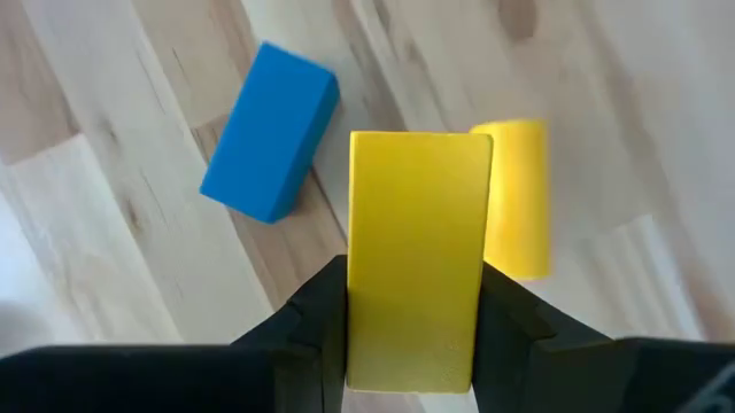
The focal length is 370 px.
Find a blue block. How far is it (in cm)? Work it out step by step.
Location: (271, 131)
Opposite edges: (240, 211), (305, 58)
Size in pixels = √((305 − 240)² + (211 − 58)²) = 166 px
Real size ≈ 6.0 cm
Distance from the camera = focal length × real size / size in pixels = 370 × 6.0 / 166 = 13.4 cm
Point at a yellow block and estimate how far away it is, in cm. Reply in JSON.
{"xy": [415, 258], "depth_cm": 8.0}
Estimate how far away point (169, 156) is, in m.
0.162
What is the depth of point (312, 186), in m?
0.163
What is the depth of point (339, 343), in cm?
7.8
